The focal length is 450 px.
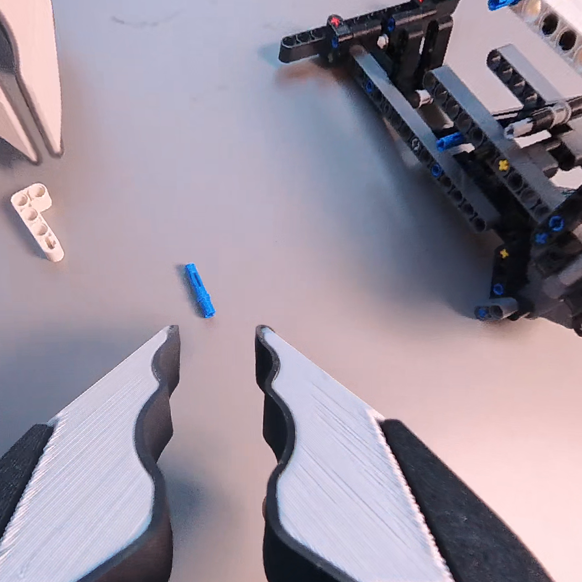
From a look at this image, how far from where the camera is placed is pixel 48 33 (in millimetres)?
170

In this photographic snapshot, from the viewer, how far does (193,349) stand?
17.6 centimetres

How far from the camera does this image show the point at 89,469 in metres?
0.073

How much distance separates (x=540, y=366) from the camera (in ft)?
0.686

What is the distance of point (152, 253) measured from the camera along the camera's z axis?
19.0cm

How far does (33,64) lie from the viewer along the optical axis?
0.167m

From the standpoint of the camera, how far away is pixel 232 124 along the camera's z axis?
0.228 m

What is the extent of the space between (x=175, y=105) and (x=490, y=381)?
0.189 meters

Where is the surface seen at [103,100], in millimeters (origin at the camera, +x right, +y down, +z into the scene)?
(-90, -85, 217)

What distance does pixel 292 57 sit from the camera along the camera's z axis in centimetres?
24.3

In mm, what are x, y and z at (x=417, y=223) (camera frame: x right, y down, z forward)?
(54, -27, 227)

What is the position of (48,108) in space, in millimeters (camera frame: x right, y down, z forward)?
(-94, -67, 174)

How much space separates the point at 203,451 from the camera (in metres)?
0.159
